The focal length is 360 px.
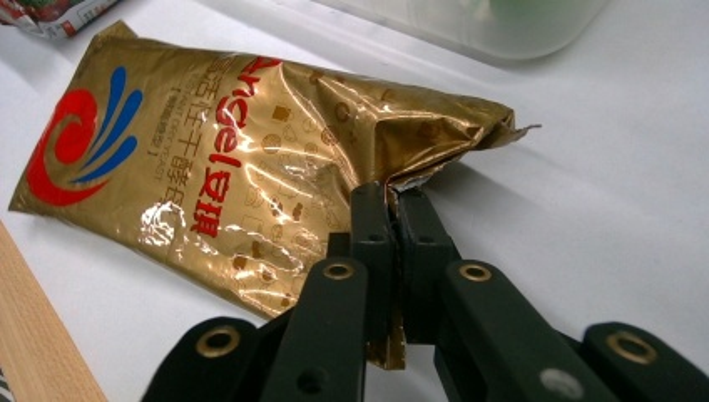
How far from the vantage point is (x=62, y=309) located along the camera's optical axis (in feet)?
0.441

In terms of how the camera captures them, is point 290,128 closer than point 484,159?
Yes

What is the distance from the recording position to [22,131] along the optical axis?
0.652ft

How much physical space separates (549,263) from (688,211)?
0.042 metres

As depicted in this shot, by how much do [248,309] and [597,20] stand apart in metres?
0.169

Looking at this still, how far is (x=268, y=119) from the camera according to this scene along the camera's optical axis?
0.101m

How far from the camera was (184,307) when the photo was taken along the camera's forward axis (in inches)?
4.85

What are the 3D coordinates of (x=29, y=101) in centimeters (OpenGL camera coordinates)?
(-19.1, 5.8, -21.3)

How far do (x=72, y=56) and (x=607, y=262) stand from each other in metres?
0.299

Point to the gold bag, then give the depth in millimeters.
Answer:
(234, 158), 101 millimeters

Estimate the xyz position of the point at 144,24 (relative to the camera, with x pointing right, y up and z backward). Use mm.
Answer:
(-132, 111, -227)

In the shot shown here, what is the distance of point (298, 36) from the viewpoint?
18.4 cm

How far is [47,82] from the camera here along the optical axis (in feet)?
0.717

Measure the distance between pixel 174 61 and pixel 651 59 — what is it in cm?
16.9

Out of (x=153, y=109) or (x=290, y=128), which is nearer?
(x=290, y=128)

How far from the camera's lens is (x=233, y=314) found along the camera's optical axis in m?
0.101

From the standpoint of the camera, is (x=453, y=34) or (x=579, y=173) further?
(x=453, y=34)

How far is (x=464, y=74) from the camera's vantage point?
0.481 ft
